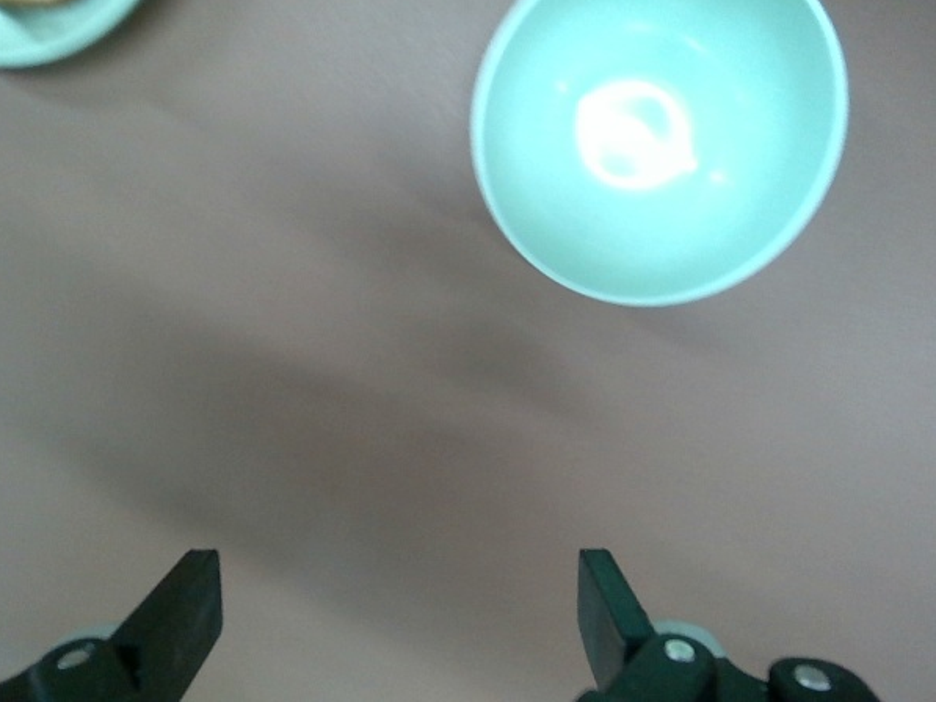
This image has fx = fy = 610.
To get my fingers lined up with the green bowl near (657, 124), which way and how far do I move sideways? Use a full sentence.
Centering the tool tip on the green bowl near (657, 124) calls for a sideways translation of 10 cm to the right.
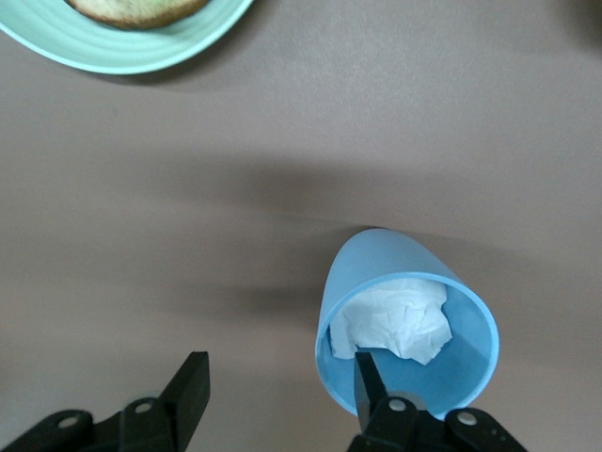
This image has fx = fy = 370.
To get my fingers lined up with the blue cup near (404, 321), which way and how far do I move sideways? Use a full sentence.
Centering the tool tip on the blue cup near (404, 321) calls for a sideways translation of 6 cm to the right.
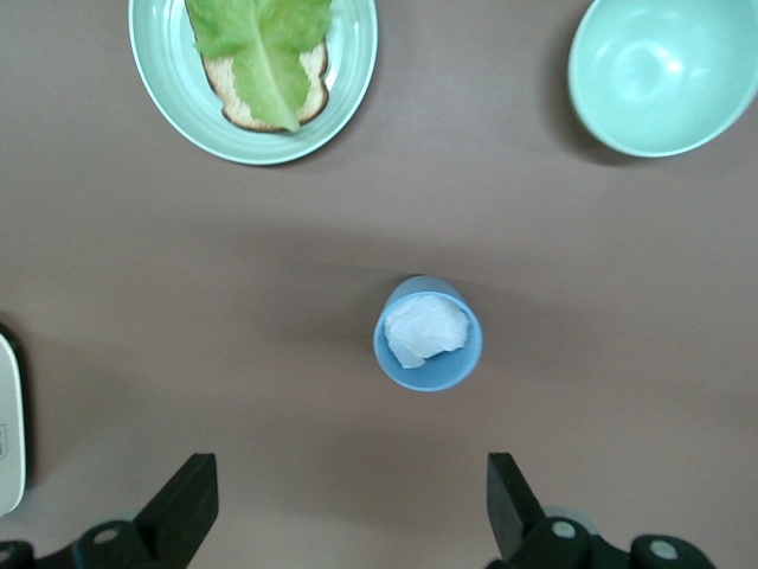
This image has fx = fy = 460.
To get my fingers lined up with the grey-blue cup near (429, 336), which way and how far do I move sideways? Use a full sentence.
Centering the tool tip on the grey-blue cup near (429, 336) calls for a sideways translation of 5 cm to the right.
